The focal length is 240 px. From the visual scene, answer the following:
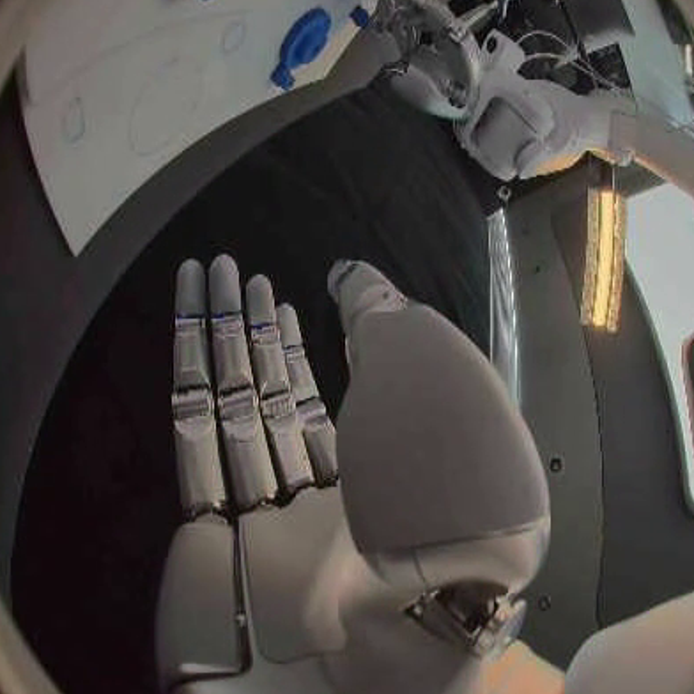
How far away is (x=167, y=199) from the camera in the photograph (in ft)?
0.656

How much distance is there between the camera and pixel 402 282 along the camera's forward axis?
75.3 centimetres

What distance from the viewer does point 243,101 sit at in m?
0.181

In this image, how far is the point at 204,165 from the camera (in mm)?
229

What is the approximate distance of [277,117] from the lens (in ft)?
0.996

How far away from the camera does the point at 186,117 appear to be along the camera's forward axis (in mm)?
130
